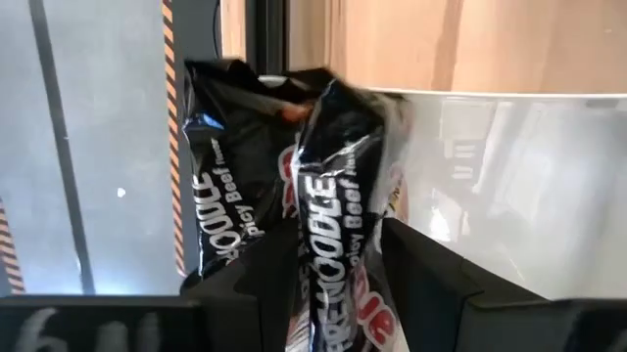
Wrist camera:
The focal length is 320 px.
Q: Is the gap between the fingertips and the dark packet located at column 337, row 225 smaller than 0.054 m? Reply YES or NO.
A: YES
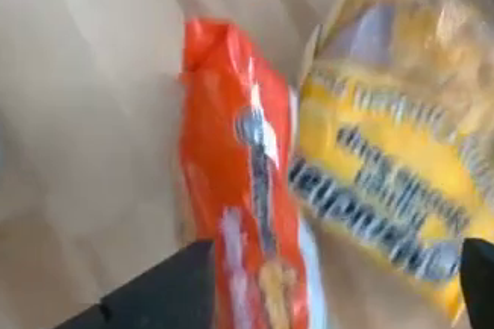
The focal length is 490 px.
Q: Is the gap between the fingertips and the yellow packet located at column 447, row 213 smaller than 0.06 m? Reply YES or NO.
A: NO
